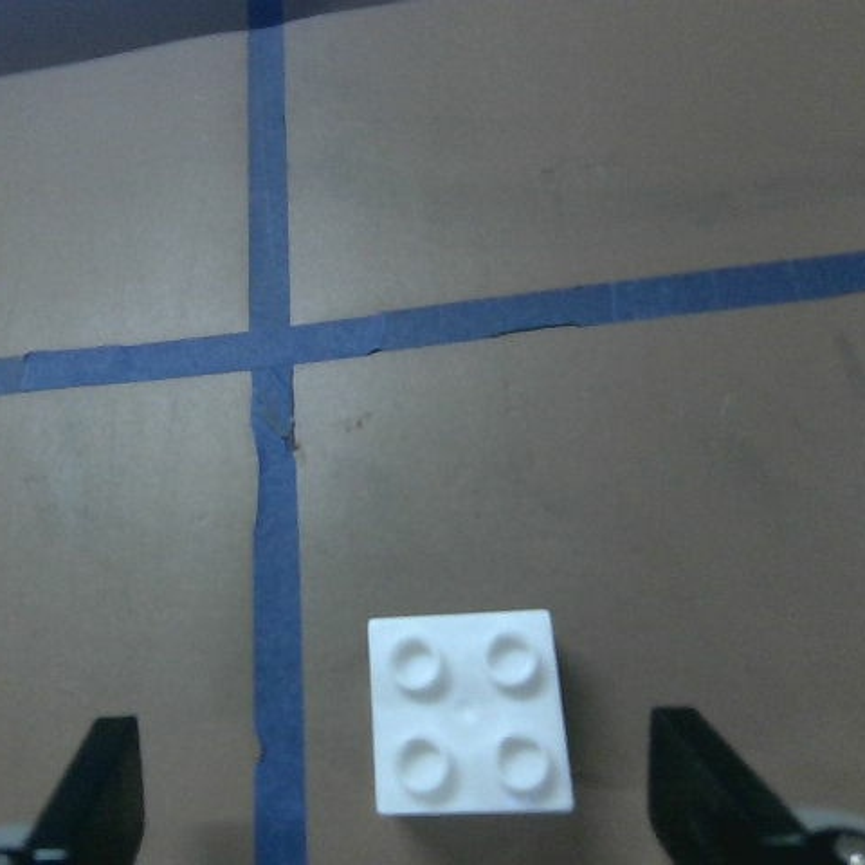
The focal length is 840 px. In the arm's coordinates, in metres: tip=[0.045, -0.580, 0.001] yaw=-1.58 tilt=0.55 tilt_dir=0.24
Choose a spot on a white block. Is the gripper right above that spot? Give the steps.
White block: pixel (471, 739)
Going straight down, the gripper lands at: (389, 734)
Gap right in the image ≈ 0.015 m
Gap up in the image ≈ -0.003 m
Image right, in the arm's axes = (cos(yaw), sin(yaw)) = (cos(-1.58), sin(-1.58)) = (-0.009, -1.000)
Image up, in the arm's axes = (-sin(yaw), cos(yaw)) = (1.000, -0.009)
Move = gap right · image right + gap up · image up = 0.015 · (-0.009, -1.000) + (-0.003) · (1.000, -0.009) = (-0.003, -0.015) m
New position = tip + move = (0.045, -0.580) + (-0.003, -0.015) = (0.042, -0.595) m
Length of the move = √((-0.003)² + (-0.015)²) = 0.015 m
Lined up (within 0.02 m)? 0.015 < 0.02, so yes
